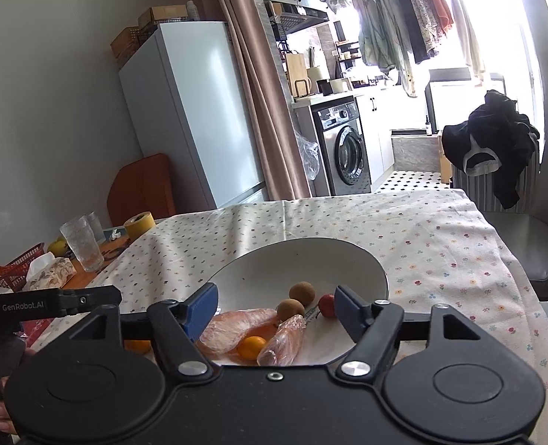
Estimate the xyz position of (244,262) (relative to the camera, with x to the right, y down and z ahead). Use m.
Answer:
(-0.038, 0.051, 0.354)

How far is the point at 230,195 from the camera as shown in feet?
4.04

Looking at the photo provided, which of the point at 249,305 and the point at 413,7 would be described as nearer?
the point at 249,305

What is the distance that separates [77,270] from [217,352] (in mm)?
577

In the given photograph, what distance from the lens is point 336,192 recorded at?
1844 millimetres

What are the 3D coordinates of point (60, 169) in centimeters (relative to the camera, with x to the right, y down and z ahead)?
(-106.4, -26.5, 106.5)

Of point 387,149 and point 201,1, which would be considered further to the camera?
point 387,149

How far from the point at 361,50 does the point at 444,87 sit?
3.068ft

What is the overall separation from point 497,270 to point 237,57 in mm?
1320

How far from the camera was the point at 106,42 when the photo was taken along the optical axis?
1.10 meters

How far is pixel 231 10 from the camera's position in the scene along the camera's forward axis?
1.07 metres

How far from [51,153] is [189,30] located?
89.0cm

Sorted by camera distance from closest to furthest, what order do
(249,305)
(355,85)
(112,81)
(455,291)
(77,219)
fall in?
(455,291), (249,305), (77,219), (112,81), (355,85)

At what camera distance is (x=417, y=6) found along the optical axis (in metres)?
1.24

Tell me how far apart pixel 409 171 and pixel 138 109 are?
95.56 inches

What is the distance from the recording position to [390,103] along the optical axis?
8.068ft

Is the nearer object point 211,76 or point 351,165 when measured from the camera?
point 211,76

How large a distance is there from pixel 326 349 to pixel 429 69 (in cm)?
258.0

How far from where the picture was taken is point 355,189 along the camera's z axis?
6.633 feet

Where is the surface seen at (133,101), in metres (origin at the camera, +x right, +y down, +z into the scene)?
(-0.737, -0.633, 1.220)

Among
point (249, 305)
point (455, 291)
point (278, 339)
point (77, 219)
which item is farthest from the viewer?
point (77, 219)

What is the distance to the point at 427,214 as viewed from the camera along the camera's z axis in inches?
15.29

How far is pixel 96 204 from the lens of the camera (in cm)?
124.7
